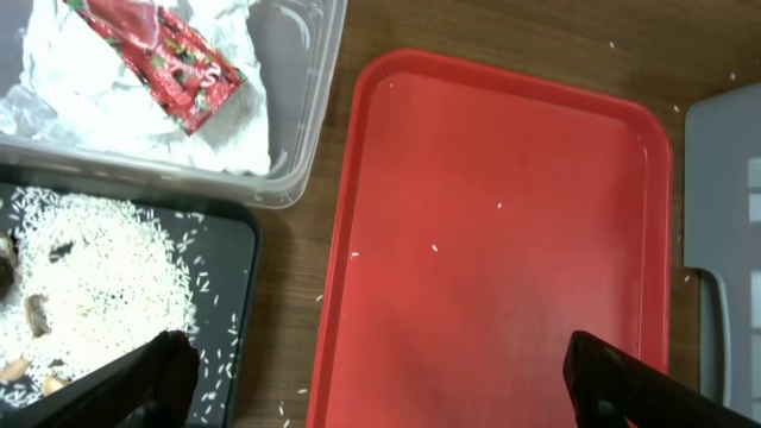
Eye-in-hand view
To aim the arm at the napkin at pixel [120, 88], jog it 18.1 centimetres to the left and 3.4 centimetres up.
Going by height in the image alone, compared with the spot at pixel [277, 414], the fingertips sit higher.
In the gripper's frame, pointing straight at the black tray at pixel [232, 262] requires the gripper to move down.
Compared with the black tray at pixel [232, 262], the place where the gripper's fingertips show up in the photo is lower.
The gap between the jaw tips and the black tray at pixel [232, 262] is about 21.9 centimetres.
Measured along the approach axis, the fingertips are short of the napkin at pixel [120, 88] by 20.6 centimetres.
